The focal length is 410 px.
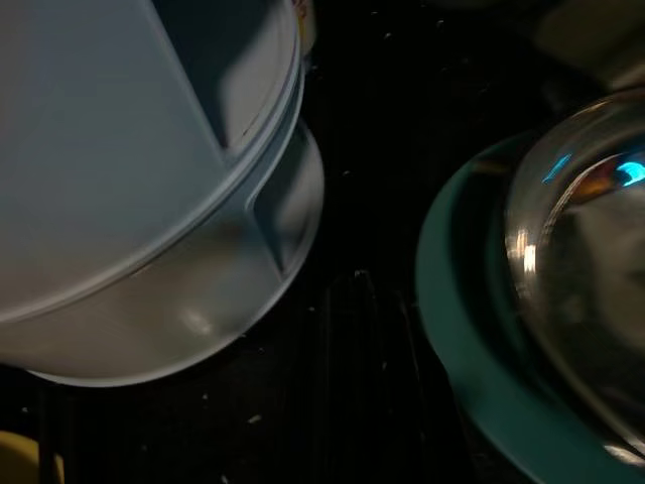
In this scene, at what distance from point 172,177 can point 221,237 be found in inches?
1.38

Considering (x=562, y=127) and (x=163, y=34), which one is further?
(x=562, y=127)

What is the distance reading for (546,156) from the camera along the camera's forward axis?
174 mm

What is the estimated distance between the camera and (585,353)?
164 millimetres

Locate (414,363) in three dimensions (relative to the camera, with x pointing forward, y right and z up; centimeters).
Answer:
(7.6, 1.6, -2.3)

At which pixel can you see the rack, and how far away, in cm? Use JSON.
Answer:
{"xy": [141, 203], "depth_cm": 12.5}

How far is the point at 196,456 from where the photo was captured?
0.204m

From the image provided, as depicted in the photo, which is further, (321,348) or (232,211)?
(232,211)

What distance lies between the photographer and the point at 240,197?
151mm

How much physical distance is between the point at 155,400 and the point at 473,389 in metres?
0.162

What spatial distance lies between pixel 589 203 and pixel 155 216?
0.179m

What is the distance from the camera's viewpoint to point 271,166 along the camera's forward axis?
0.160 m

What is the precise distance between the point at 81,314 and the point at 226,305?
2.73 inches

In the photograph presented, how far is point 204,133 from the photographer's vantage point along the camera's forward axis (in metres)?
0.129

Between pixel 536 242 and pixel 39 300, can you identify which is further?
pixel 536 242

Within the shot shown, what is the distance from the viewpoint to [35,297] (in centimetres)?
12.6

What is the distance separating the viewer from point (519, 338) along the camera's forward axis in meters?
0.176

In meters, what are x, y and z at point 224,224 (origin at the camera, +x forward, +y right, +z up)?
(0.153, -0.038, 0.006)
